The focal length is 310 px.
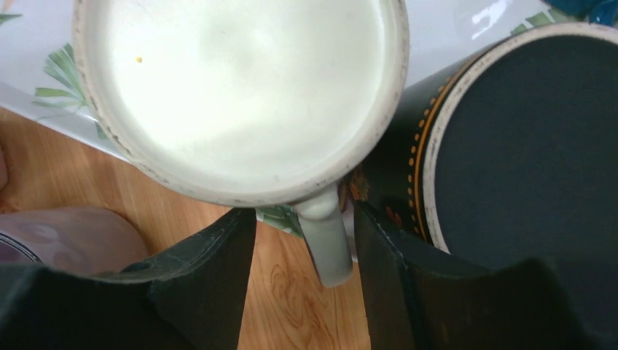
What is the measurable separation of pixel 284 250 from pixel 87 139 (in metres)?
0.139

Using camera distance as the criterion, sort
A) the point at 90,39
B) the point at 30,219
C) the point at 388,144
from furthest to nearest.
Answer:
the point at 30,219 → the point at 388,144 → the point at 90,39

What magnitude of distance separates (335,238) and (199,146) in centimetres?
5.8

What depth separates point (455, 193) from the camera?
0.099 metres

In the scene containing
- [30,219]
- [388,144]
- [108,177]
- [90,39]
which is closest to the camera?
[90,39]

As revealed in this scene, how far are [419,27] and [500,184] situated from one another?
14.9 centimetres

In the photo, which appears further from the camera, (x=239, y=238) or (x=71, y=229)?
(x=71, y=229)

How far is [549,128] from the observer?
10.1 centimetres

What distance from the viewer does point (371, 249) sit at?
0.106m

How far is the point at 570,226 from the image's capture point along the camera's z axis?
4.07 inches

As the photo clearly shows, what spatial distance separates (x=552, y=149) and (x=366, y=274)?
7.6cm

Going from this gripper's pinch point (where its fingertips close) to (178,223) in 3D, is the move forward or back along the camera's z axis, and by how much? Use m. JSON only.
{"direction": "forward", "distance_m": 0.058}

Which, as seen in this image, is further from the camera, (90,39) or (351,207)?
(351,207)

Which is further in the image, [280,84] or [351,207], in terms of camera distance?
[351,207]

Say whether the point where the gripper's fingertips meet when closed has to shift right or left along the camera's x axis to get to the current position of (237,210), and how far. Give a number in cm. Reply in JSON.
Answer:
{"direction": "left", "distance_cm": 2.2}

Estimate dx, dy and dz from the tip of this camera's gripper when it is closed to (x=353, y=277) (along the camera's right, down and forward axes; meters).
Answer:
(0.039, 0.055, 0.068)

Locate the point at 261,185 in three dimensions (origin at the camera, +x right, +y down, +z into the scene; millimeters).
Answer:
(-13, 4, 94)

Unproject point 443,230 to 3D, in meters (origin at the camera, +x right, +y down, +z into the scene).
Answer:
(0.043, 0.018, 0.098)

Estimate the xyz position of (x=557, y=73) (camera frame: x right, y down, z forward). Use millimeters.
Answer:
(81, -32, 100)

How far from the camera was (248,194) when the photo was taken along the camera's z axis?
0.094 meters

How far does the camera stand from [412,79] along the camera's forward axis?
20.9 centimetres

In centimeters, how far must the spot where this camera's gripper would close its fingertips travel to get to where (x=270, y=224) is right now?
5.1

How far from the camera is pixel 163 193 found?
0.676 ft

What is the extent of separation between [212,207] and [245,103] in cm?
13.1

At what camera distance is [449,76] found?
10.4 centimetres

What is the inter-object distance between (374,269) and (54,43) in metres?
0.231

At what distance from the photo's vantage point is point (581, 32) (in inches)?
3.84
